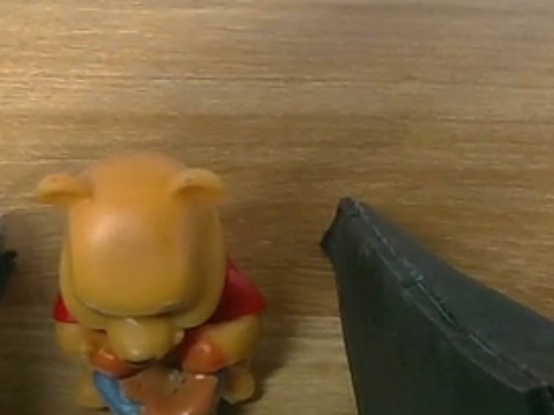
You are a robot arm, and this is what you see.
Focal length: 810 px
Q1. How far are the surface at <252, 39> and the surface at <35, 131> from each other in centimetres?
A1. Roughly 5.2 cm.

Q2. Looking at this photo, what's the depth of the surface at <418, 97> in centimetres?
A2. Roughly 17.5 cm.

Q3. Let me know the depth of the surface at <54, 346>. Use centimetres.
A3. Roughly 14.2 cm.

Q4. How far from the camera would you say the surface at <358, 74> is in centimetres?
A4. Roughly 17.6 cm.

Q5. How far is it from the surface at <418, 97> over to the surface at <29, 199> in centimetres?
A5. Roughly 8.4 cm.

